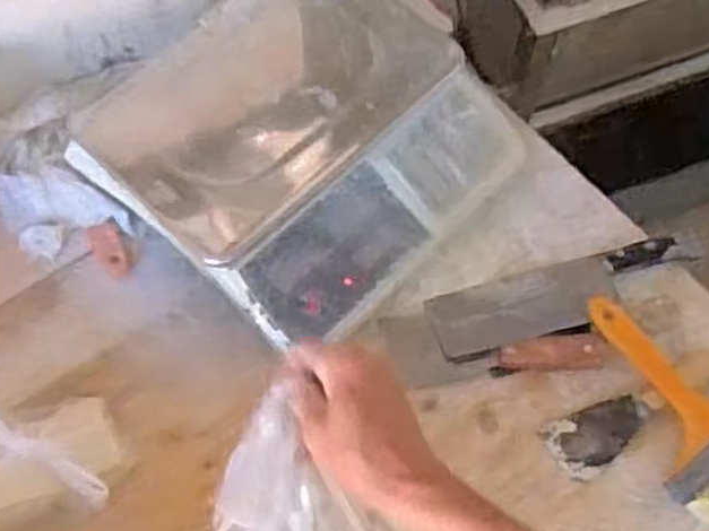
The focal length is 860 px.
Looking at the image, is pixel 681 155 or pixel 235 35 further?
pixel 681 155

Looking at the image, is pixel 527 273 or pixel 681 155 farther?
pixel 681 155

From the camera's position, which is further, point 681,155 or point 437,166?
point 681,155

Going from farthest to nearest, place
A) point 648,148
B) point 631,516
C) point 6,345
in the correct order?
point 648,148 → point 6,345 → point 631,516

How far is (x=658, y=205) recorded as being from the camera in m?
1.70

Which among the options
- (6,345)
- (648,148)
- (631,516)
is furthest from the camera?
(648,148)

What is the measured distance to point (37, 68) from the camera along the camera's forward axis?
866 millimetres

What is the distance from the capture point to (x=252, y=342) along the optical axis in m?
0.76

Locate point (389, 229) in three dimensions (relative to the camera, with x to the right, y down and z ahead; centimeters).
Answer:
(3.1, -3.2, 79.2)

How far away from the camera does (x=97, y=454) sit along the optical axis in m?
0.71

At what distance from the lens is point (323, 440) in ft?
1.75

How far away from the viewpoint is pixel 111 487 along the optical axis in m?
0.71

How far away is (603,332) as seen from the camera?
2.532ft

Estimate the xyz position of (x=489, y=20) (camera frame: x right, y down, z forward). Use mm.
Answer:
(208, -380, 1378)

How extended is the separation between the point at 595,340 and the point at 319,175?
0.935ft

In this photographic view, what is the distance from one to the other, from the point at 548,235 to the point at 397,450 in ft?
1.36

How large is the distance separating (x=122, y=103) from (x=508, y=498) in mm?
498

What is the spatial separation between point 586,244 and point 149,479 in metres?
0.47

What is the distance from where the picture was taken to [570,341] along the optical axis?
777 mm

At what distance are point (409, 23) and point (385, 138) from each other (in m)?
0.13

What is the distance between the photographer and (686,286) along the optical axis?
0.85 m

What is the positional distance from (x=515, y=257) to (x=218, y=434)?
33.0 centimetres

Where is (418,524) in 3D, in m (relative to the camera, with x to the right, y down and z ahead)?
(0.037, 0.149, 0.492)
